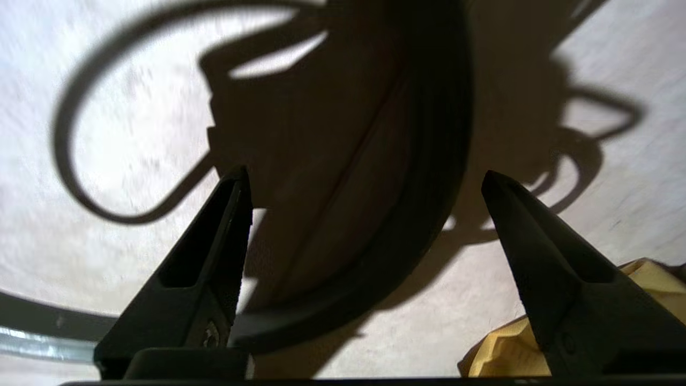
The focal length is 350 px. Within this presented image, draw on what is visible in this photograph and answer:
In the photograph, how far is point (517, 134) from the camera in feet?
0.441

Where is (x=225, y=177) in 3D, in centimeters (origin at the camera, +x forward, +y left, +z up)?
(10.5, 3.6, 0.5)

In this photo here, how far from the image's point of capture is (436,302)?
20.8 centimetres

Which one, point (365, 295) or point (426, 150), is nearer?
point (426, 150)

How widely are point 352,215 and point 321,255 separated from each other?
0.030 meters

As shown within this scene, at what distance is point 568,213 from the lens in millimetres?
167

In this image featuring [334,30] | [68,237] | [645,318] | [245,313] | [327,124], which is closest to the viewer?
[645,318]

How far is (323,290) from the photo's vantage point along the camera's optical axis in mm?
190

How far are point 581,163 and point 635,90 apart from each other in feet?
0.107

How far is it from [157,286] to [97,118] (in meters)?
0.078

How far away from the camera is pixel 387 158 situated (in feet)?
0.450

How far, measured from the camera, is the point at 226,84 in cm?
11.3

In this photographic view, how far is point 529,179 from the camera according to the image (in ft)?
0.492

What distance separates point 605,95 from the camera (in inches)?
4.98

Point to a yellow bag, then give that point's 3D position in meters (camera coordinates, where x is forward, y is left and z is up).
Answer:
(503, 348), at (0.235, -0.109, -0.107)

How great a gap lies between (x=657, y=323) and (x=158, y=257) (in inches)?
6.92

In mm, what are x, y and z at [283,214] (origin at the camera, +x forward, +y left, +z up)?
(152, 26, -9)
